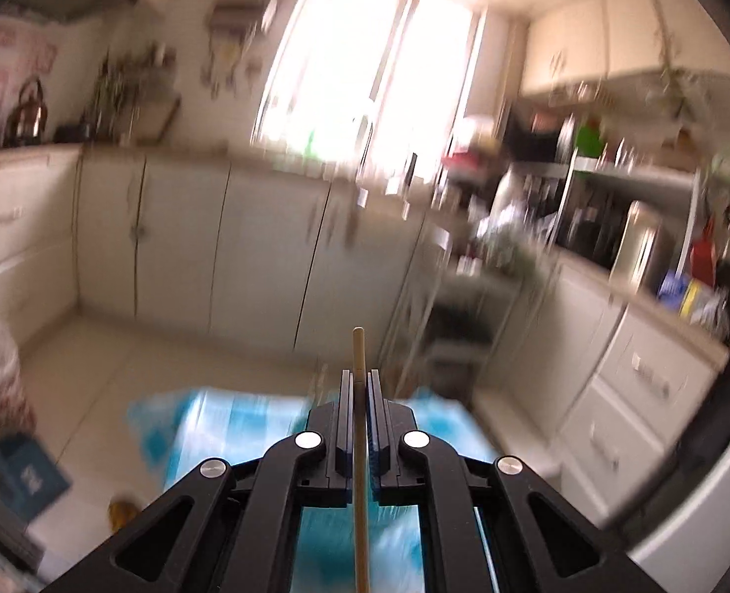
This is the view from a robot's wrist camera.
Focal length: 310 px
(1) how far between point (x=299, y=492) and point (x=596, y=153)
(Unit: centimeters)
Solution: approx 161 cm
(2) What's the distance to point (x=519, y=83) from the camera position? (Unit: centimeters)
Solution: Maybe 140 cm.
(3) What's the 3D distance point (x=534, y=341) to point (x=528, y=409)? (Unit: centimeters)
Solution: I get 25 cm.
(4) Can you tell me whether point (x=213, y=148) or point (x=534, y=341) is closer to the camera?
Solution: Going with point (x=534, y=341).
